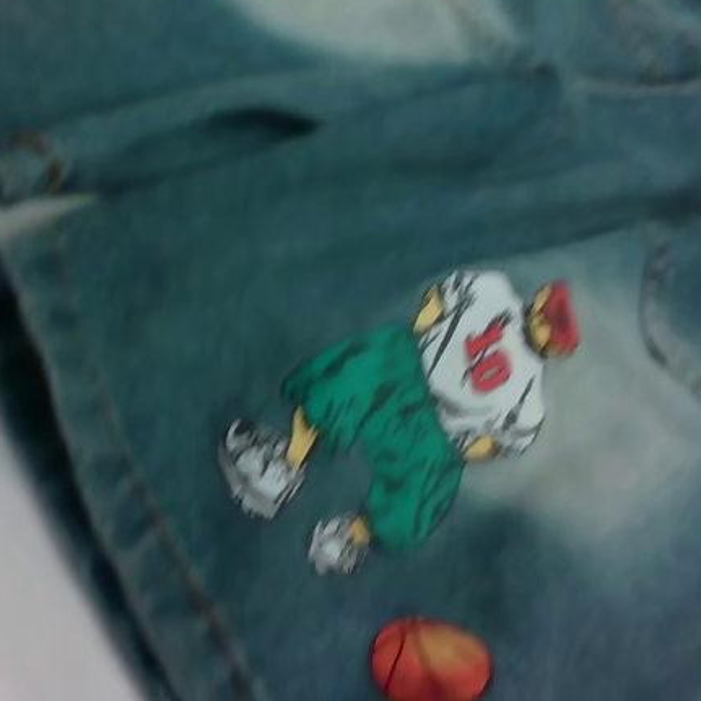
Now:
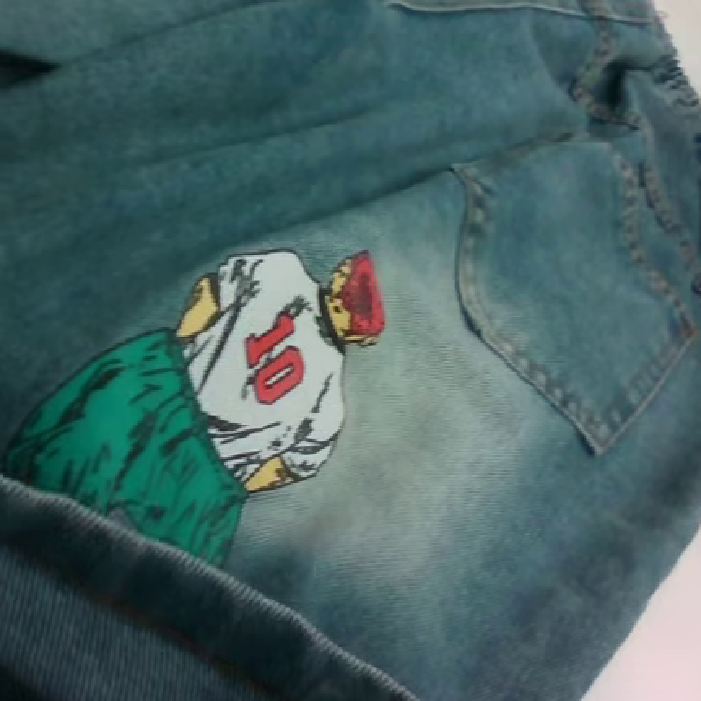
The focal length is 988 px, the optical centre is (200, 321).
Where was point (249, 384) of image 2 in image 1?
[467, 375]
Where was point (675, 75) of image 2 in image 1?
out of view
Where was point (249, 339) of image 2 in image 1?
[468, 339]
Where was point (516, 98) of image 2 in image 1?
[691, 169]
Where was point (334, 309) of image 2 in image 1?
[536, 325]
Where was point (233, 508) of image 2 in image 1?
[456, 468]
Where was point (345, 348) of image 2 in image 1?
[545, 358]
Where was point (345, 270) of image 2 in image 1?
[545, 294]
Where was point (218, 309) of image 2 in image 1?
[444, 311]
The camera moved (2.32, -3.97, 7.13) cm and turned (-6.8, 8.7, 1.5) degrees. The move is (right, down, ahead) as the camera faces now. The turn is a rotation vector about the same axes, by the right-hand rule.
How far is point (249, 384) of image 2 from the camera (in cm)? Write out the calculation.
Same point in image 1: (467, 375)
Lens distortion: small
Without the rotation = (467, 375) rotated by (6.8, -8.7, -1.5) degrees = (311, 253)
Shift in y = 253 - 384 = -131 px
Pixels from centre = 253 - 321 = -68 px
Depth = (focal length × move down - pixels from centre × move ahead) / shift = (988 × (-3.97) - (-68) × 7.13) / (-131) = (-3922.36 - (-484.84)) / (-131) = -3437.52 / (-131) = 26.2 cm
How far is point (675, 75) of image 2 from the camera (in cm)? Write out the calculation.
Same point in image 1: out of view, so can't triangulate
Estimated depth ≈ 52.3 cm
